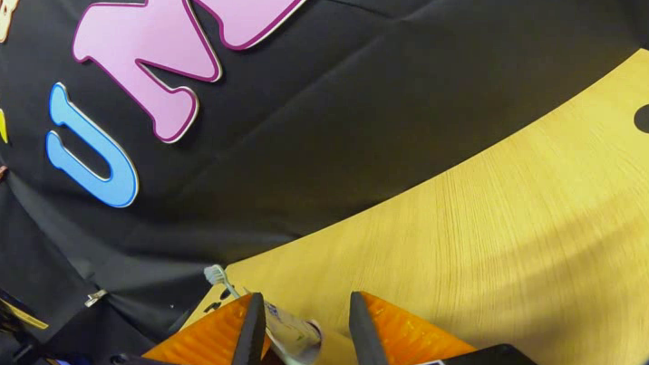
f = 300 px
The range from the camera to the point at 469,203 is 32.4 cm.
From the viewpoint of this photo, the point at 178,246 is 71.4 cm away.
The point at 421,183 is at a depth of 44.0 cm.
